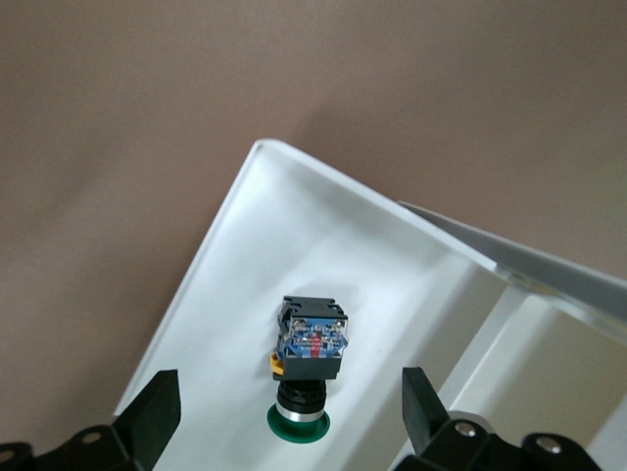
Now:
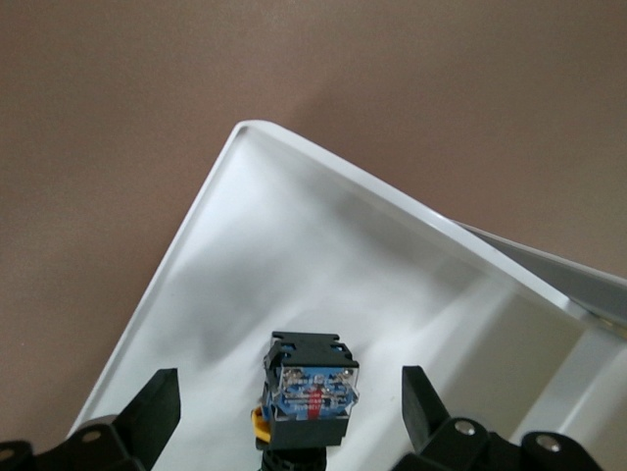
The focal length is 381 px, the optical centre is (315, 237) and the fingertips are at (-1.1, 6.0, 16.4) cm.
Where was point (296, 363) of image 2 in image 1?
[301, 315]
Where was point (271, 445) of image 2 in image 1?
[284, 377]
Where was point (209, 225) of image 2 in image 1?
[234, 220]
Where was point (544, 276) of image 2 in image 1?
[479, 248]
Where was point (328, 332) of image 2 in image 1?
[326, 296]
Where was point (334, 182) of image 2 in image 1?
[328, 182]
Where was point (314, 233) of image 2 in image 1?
[314, 220]
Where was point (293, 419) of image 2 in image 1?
[300, 357]
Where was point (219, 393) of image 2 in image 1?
[245, 343]
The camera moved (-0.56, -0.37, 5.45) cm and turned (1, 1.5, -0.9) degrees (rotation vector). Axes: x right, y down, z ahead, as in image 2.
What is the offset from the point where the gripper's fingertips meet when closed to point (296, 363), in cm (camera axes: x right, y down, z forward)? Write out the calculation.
In image 1: (301, 315)
Lens distortion: small
With the camera's turn undone = (301, 315) rotated by (-1, -1.5, 0.9) degrees = (290, 322)
Parallax in y = 322 − 363 = -41 px
Pixels from centre = 322 − 237 = 85 px
Depth = (focal length × move down − pixels from centre × move ahead) / parallax = (381 × (-0.37) − 85 × 5.45) / (-41) = (-140.97 − 463.25) / (-41) = -604.22 / (-41) = 14.7 cm
Right of the camera = (x − centre x) × depth / focal length = (296 − 315) × 14.7 / 381 = -0.7 cm
Down from the camera = (y − centre y) × depth / focal length = (363 − 237) × 14.7 / 381 = 4.9 cm
Offset = (right, down, depth) − fingertips = (-0.7, 4.9, 14.7) − (-1.1, 6.0, 16.4) = (0.4, -1.1, -1.7) cm
Between the fingers? maybe
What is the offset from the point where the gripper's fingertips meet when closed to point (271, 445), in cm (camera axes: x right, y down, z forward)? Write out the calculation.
In image 1: (284, 377)
Lens distortion: small
With the camera's turn undone = (284, 377) rotated by (-1, -1.5, 0.9) degrees = (271, 384)
Parallax in y = 384 − 445 = -61 px
Pixels from centre = 384 − 237 = 147 px
Depth = (focal length × move down − pixels from centre × move ahead) / parallax = (381 × (-0.37) − 147 × 5.45) / (-61) = (-140.97 − 801.15) / (-61) = -942.12 / (-61) = 15.4 cm
Right of the camera = (x − centre x) × depth / focal length = (271 − 315) × 15.4 / 381 = -1.8 cm
Down from the camera = (y − centre y) × depth / focal length = (445 − 237) × 15.4 / 381 = 8.4 cm
Offset = (right, down, depth) − fingertips = (-1.8, 8.4, 15.4) − (-1.1, 6.0, 16.4) = (-0.7, 2.4, -1.0) cm
Between the fingers? no
